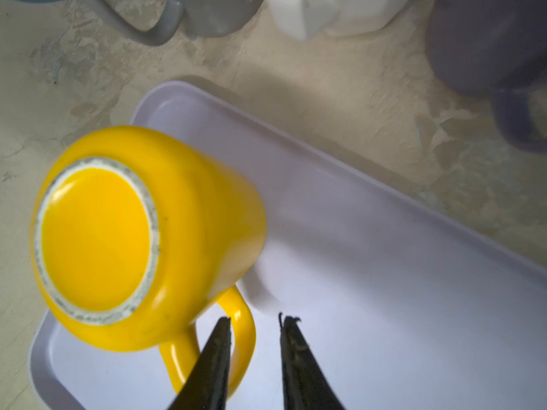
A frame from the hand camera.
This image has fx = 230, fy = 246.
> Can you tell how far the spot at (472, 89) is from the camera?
Roughly 13.8 cm from the viewpoint.
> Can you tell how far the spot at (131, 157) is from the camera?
Roughly 7.1 cm from the viewpoint.
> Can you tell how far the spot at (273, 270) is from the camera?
Roughly 16.2 cm from the viewpoint.
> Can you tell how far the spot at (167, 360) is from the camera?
Roughly 8.4 cm from the viewpoint.
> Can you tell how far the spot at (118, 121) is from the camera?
Roughly 18.8 cm from the viewpoint.
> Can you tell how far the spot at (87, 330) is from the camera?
Roughly 7.2 cm from the viewpoint.
